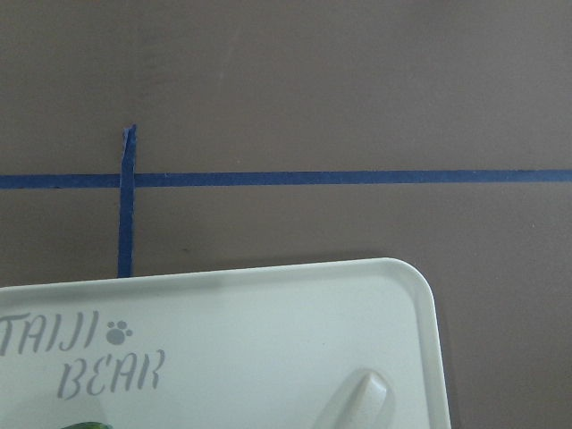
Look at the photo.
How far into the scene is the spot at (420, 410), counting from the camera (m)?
about 0.284 meters
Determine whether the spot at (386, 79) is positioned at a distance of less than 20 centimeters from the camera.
no
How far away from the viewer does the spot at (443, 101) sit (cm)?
about 32.9 centimeters
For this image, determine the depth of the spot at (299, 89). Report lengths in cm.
about 31.7 centimeters
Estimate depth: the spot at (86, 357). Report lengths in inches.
about 10.4 inches
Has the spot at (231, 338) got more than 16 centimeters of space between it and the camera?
yes
